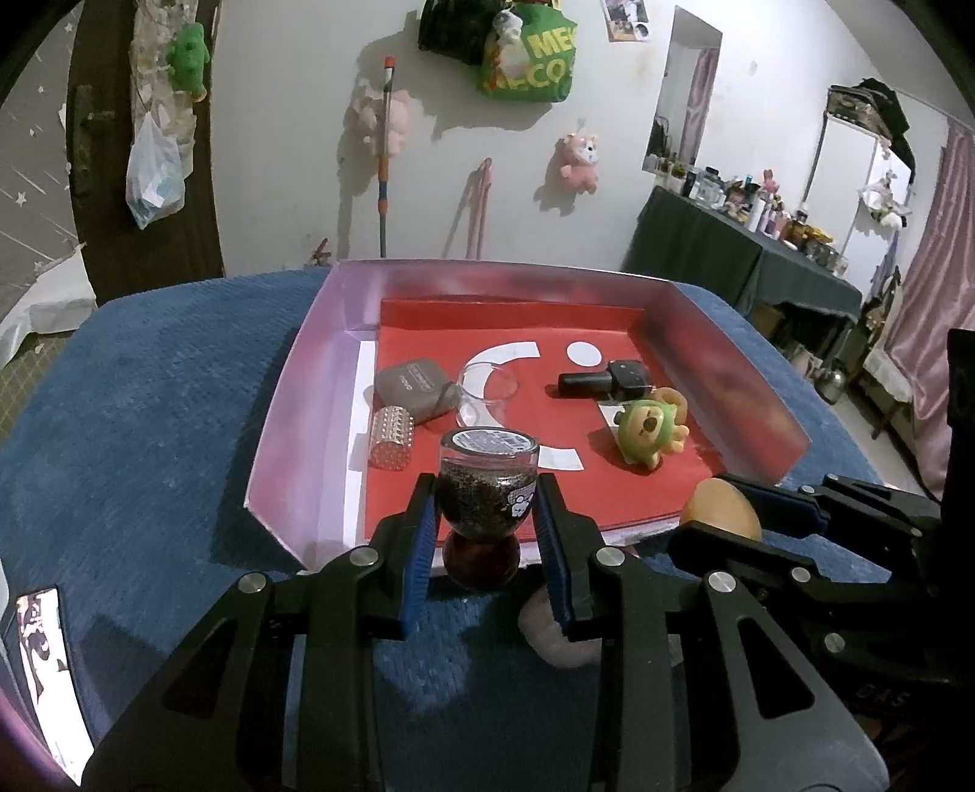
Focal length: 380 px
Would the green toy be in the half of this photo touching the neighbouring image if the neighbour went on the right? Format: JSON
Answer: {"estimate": "yes"}
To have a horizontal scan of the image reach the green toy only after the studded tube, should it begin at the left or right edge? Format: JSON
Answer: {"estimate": "left"}
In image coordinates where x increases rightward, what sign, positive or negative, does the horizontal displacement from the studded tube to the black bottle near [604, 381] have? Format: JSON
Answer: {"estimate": "positive"}
